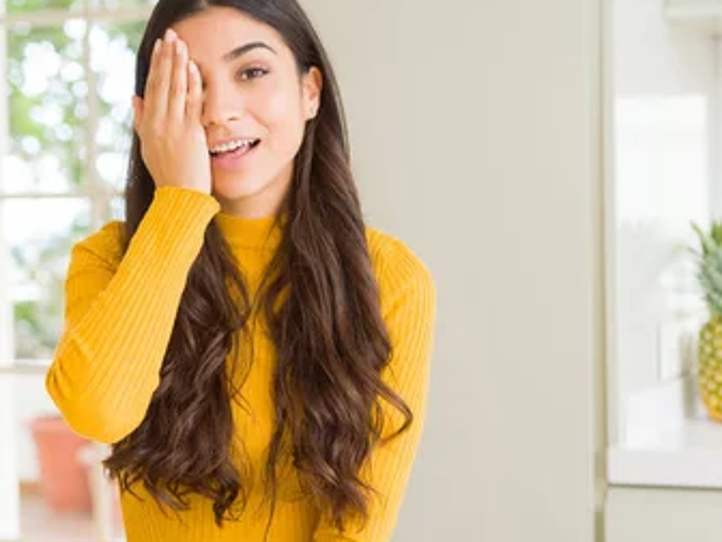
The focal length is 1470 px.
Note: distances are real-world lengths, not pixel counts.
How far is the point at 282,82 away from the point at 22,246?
797cm

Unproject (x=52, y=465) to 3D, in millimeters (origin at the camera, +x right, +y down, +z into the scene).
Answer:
(-1922, 1215, 9201)

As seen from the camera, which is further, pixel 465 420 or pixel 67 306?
pixel 465 420

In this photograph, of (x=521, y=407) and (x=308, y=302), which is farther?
(x=521, y=407)

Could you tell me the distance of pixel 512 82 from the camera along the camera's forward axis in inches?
92.5

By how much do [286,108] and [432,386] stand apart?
86cm

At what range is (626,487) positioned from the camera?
234cm

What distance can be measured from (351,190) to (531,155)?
2.18 feet

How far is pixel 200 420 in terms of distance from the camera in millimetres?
1630

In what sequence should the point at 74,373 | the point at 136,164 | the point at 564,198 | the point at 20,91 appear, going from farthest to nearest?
the point at 20,91 → the point at 564,198 → the point at 136,164 → the point at 74,373

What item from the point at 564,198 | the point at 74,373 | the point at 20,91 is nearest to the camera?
the point at 74,373

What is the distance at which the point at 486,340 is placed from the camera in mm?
2370

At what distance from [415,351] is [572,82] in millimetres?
764

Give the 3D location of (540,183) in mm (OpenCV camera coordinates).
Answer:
(287, -139, 2338)

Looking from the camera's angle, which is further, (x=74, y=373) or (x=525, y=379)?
(x=525, y=379)

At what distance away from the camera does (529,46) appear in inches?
92.0

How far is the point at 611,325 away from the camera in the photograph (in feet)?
7.62

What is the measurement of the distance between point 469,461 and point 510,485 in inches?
3.0

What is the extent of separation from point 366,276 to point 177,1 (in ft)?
1.24

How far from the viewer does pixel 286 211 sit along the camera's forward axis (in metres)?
1.75

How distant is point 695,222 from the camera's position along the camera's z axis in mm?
2913

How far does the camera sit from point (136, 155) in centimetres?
177

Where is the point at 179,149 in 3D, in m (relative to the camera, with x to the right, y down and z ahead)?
(-0.20, -0.13, 1.61)
